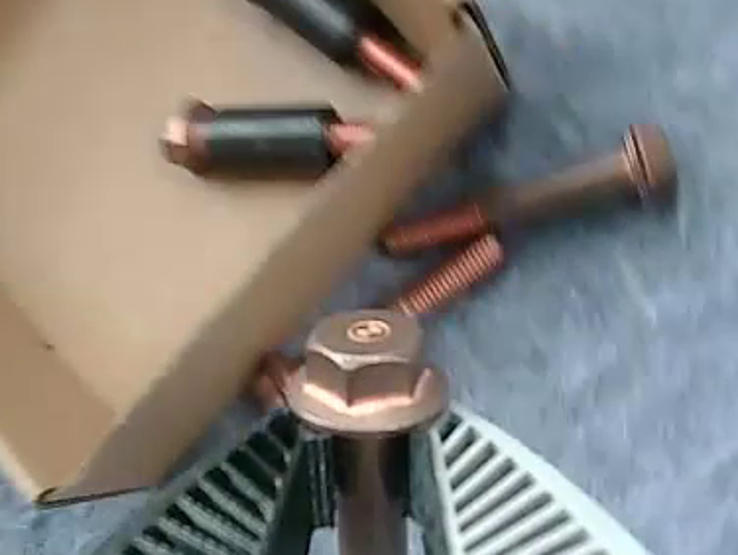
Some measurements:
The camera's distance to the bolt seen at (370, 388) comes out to 11.2 centimeters.
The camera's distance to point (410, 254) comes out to 23.7 centimeters.
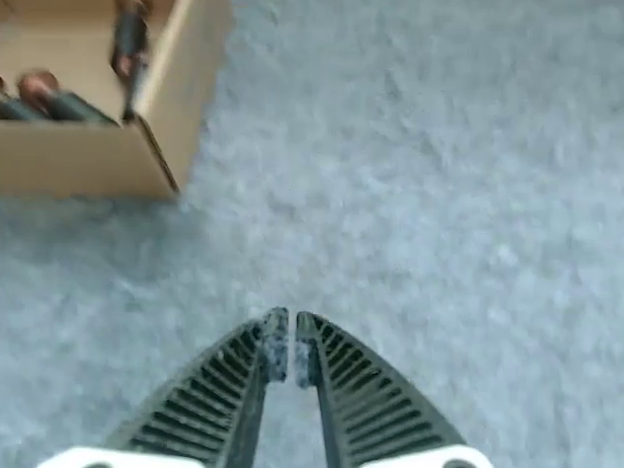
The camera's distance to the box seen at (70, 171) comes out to 20.3 centimeters.
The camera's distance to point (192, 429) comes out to 8.4 centimeters.
